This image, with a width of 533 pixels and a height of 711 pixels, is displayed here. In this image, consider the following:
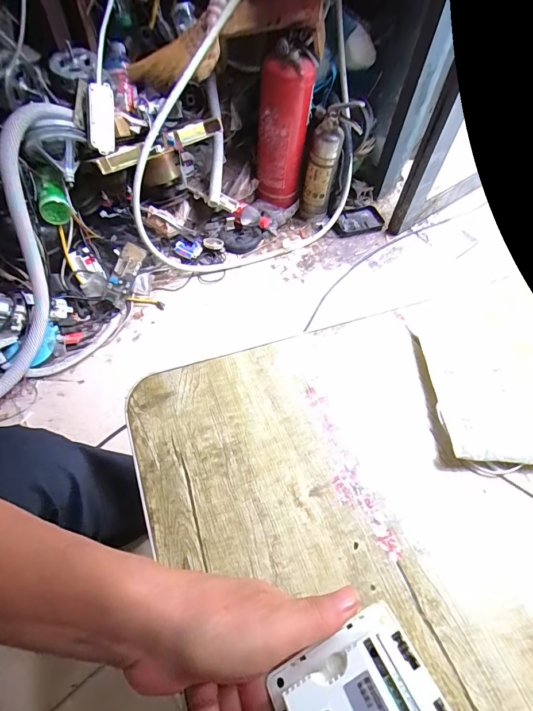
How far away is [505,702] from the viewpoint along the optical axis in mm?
270

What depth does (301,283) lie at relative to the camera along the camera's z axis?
1150mm

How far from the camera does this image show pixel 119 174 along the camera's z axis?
908 millimetres

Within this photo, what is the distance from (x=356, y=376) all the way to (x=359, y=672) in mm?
272

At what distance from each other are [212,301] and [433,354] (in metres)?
0.78

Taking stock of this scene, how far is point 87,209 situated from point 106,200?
68 mm

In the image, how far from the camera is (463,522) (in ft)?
1.12

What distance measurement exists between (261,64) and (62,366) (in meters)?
0.99

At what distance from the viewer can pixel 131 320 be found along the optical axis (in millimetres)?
1008

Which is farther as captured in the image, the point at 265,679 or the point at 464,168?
the point at 464,168

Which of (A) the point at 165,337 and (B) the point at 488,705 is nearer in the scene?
(B) the point at 488,705

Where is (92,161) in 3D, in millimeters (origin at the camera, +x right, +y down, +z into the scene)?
(-407, -454, 868)

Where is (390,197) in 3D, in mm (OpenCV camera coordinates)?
(462, -588, 1378)

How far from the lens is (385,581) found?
1.010 ft

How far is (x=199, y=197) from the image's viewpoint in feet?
3.66

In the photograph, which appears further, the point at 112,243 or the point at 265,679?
the point at 112,243

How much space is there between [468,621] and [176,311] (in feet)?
3.04

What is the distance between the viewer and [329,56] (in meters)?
1.04

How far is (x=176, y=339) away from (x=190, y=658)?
88.3 cm

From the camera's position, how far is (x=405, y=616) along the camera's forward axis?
296 millimetres

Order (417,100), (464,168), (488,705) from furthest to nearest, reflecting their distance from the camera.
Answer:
(464,168) > (417,100) > (488,705)

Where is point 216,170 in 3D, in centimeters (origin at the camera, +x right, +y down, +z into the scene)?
(-14.8, -54.3, 109.0)

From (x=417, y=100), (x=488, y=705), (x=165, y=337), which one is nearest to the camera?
(x=488, y=705)
